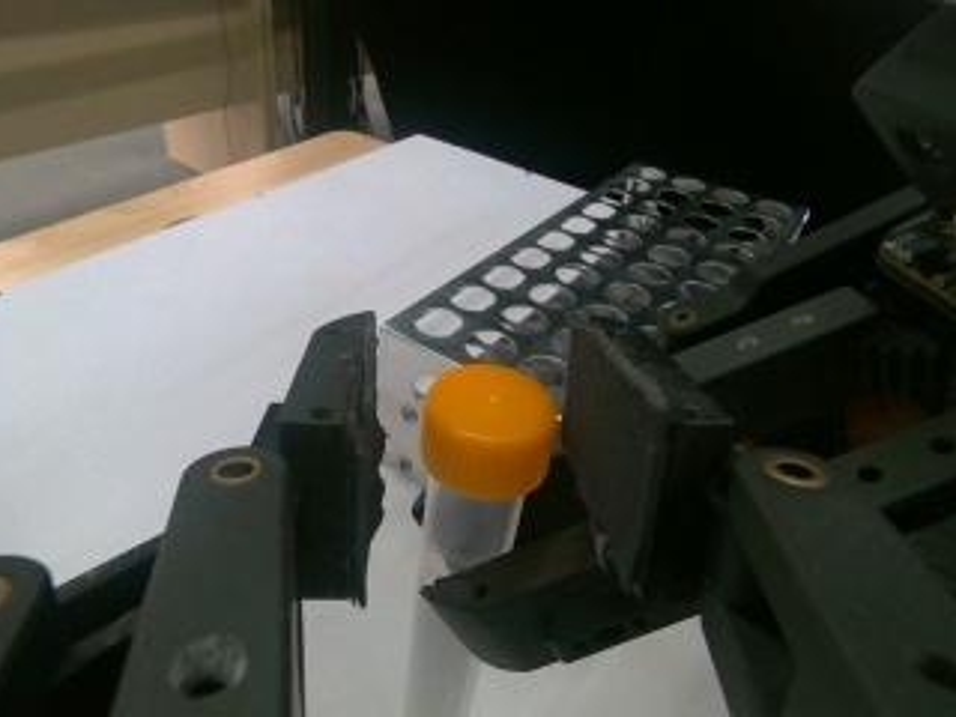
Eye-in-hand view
1. To pick up the orange cap near 488,440, how wide is it across in mm? Reply in plain English.
About 20 millimetres across.
